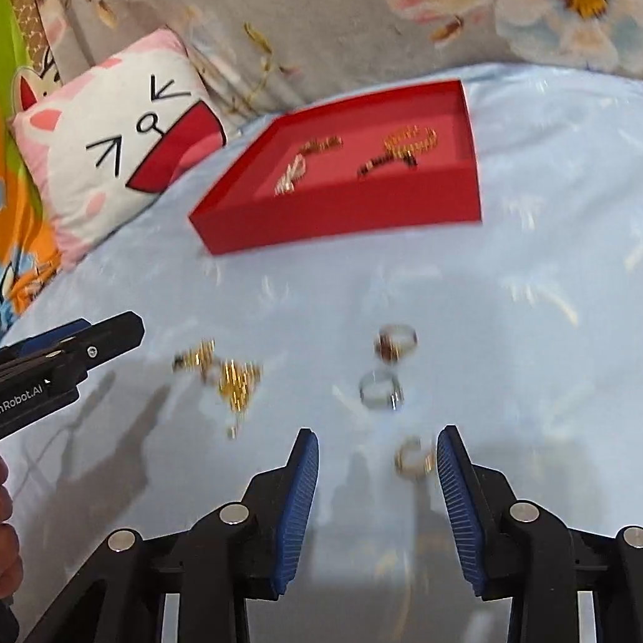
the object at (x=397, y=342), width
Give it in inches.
0.9

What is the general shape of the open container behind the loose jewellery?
A shallow rectangular box

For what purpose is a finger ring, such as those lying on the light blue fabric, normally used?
A finger ring is normally worn on a finger as an ornament.

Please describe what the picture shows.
The picture shows black grippers with blue pads above a light blue fabric surface, on which rings and gold-coloured jewellery lie near an open red box holding further pieces, with a cartoon-faced cushion in the background.

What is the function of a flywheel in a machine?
A flywheel stores rotational energy and helps to keep the speed of a machine steady.

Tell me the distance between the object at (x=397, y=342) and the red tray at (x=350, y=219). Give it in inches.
4.7

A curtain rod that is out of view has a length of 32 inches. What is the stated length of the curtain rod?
The stated length of the curtain rod is 32 inches.

